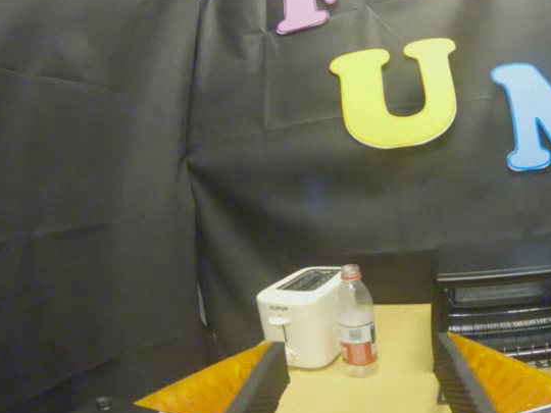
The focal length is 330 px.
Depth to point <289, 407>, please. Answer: approx. 458 millimeters
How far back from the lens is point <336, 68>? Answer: approx. 852 millimeters
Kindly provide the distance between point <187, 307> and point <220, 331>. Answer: approx. 229 millimeters
